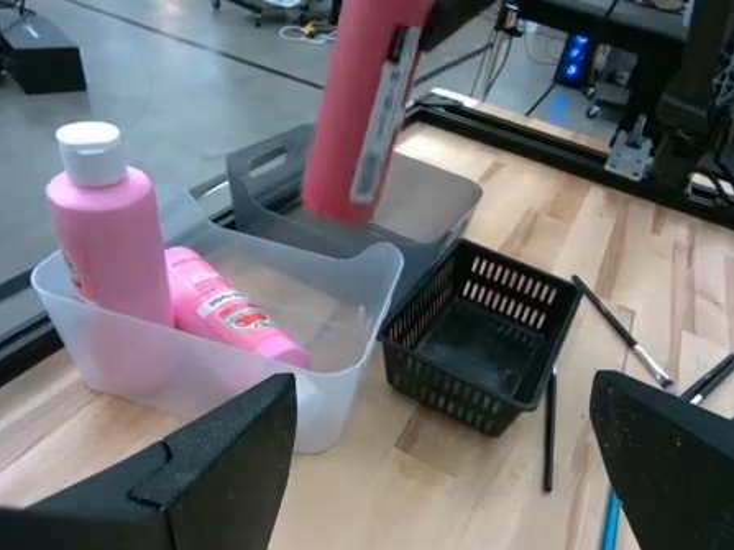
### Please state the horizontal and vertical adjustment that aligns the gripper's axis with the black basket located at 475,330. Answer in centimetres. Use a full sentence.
The alignment correction needed for the black basket located at 475,330 in the gripper frame is 5.5cm right and 12.1cm down.

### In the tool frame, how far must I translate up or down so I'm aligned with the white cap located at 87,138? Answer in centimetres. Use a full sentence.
For the arm to point straight at the white cap located at 87,138, its up/down shift in the gripper frame is 4.2cm up.

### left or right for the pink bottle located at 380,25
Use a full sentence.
For alignment with the pink bottle located at 380,25, the direction of travel is left.

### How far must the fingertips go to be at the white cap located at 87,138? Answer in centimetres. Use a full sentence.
Distance from the claw tips to the white cap located at 87,138 is estimated at 22.8cm.

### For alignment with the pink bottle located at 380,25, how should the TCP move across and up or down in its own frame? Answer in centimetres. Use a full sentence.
Aligning the claw with the pink bottle located at 380,25 in the end effector's frame takes 1.9cm left and 9.4cm up.

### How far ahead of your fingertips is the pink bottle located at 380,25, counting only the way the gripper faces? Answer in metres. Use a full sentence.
The approach-axis offset between the TCP and the pink bottle located at 380,25 is 0.196m.

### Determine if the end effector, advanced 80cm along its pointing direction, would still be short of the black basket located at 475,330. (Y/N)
N

